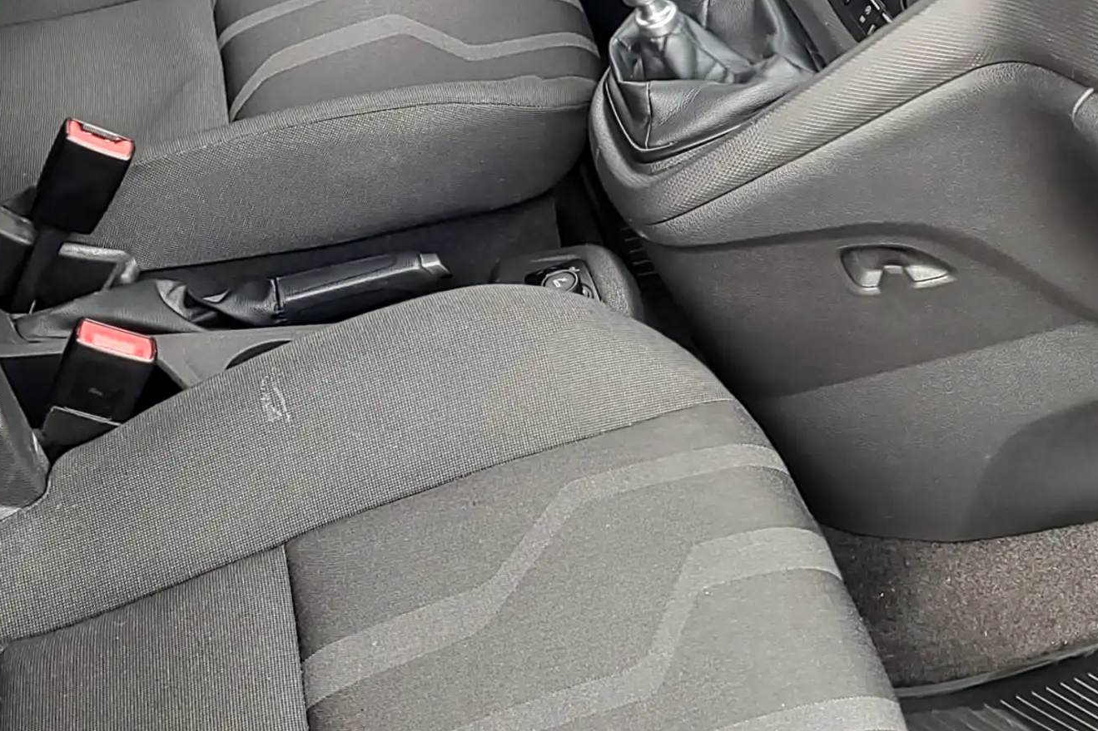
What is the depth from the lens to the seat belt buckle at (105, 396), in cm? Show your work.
Edge pixels: (102, 321), (57, 457)
Actual size parallel to the image plane ≈ 8.1 cm
Size in pixels = √((102 - 57)² + (457 - 321)²) = 143 px
Focal length ≈ 1790 px
Distance from the camera = focal length × actual size / size in pixels = 1790 × 8.1 / 143 = 101.4 cm
